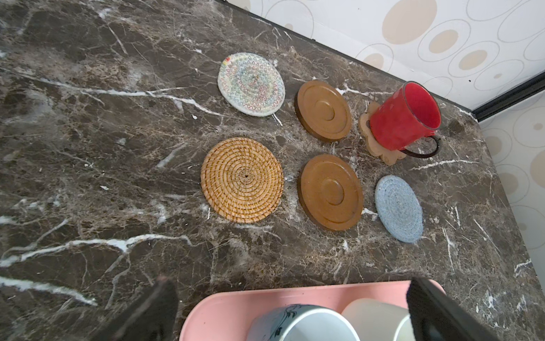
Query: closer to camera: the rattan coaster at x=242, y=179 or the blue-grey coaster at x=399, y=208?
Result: The closer one is the rattan coaster.
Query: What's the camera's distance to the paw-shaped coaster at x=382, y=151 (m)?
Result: Maybe 0.418 metres.
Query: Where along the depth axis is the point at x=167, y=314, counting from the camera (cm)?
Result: 9.4 centimetres.
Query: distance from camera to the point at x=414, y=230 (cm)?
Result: About 38.2 centimetres from the camera.
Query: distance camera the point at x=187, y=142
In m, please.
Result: 0.298 metres, roughly.
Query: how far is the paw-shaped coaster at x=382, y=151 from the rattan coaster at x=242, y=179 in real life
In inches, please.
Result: Straight line: 10.7 inches.
